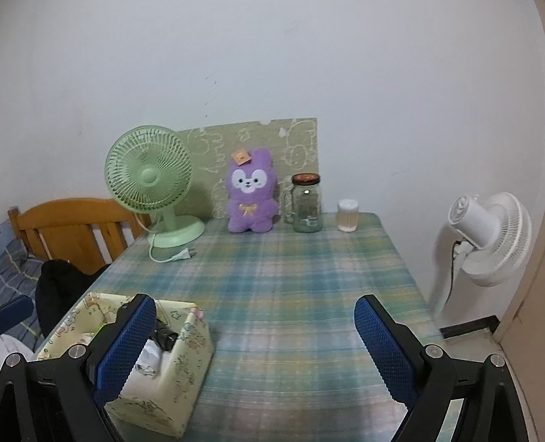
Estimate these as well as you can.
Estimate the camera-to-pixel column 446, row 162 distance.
Estimated at 65.4cm.
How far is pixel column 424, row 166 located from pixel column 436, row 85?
About 25.4cm.
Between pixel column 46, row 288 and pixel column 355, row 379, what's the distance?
Estimated: 98.3cm.
